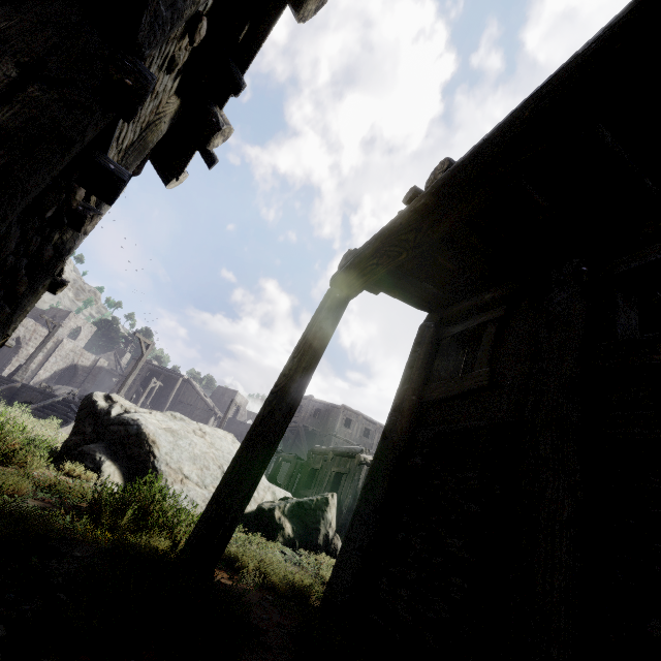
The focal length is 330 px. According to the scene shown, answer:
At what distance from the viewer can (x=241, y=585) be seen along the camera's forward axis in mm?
4211

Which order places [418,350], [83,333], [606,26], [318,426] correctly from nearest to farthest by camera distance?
[606,26] → [418,350] → [318,426] → [83,333]

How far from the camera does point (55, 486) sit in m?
5.19

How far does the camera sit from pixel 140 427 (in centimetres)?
815

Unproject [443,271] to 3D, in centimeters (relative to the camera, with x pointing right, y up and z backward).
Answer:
(194, 102, -566)

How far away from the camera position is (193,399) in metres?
43.7

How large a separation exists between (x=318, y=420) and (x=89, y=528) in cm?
2881

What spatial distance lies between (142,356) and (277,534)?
16.4 m

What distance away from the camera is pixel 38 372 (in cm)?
3672

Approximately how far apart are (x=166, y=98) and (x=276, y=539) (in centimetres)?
877

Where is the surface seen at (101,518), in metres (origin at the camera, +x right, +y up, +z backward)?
(-3.02, -2.49, -4.36)

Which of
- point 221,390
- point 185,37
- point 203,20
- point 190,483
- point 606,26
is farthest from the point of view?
point 221,390

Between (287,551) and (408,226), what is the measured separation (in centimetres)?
726

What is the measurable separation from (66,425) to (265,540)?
14.4 m

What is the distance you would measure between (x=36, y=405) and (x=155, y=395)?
26.6 m

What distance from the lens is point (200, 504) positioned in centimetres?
798

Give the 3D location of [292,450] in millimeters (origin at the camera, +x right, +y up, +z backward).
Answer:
(-3878, -12378, -34000)

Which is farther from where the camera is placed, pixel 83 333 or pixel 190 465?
pixel 83 333

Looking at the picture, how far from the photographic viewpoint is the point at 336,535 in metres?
8.56

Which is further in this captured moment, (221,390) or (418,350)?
(221,390)

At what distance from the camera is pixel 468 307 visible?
5691mm

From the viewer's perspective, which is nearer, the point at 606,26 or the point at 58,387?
the point at 606,26

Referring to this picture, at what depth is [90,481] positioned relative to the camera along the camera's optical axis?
22.2 ft
